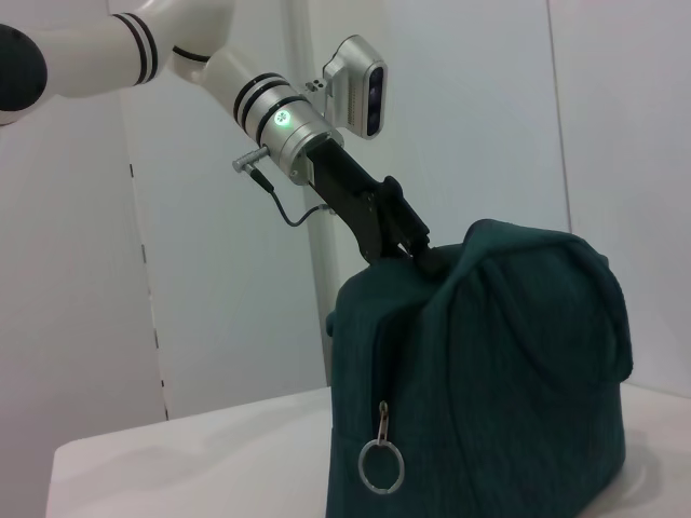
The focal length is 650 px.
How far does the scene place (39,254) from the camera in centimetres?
138.6

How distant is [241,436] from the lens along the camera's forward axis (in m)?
0.74

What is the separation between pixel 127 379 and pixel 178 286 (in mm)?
237

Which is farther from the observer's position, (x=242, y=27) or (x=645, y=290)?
(x=242, y=27)

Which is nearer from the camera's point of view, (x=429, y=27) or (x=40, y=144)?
(x=429, y=27)

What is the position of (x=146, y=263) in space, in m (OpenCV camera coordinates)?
(-0.452, 0.006, 1.436)

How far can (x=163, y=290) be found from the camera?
1456 mm

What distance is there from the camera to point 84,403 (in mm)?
1450

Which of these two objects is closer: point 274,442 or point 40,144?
point 274,442

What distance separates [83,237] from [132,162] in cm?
19.4

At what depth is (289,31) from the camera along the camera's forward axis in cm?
137.3

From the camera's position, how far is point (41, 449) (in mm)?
1426

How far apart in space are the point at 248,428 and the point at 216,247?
0.76m

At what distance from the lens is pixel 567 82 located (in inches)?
27.99

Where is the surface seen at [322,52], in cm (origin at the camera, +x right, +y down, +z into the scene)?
(-5.8, -39.4, 123.6)

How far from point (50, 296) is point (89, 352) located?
0.482 ft

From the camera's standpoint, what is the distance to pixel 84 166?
1382 mm
